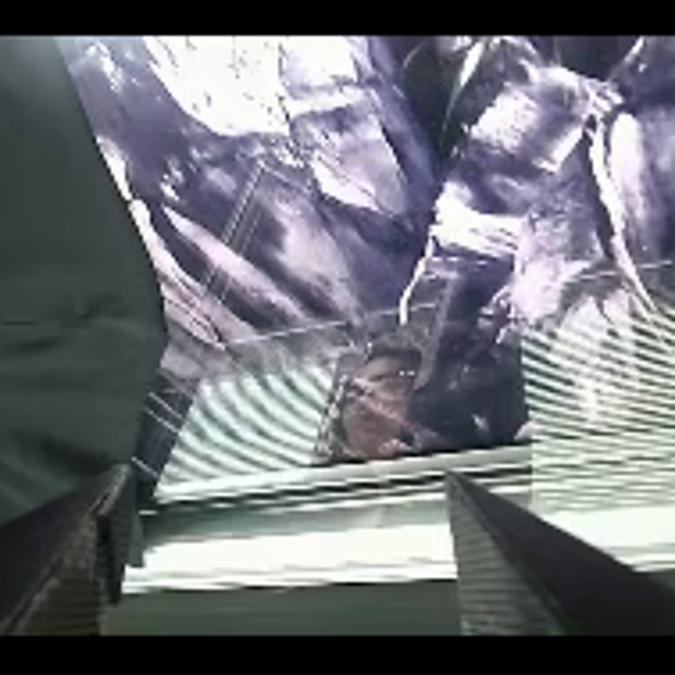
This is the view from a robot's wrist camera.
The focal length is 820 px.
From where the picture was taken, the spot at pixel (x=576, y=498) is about 38.2 centimeters away.
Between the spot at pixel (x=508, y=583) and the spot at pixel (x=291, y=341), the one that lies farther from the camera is the spot at pixel (x=291, y=341).
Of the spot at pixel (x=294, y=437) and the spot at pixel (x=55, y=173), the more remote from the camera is the spot at pixel (x=294, y=437).
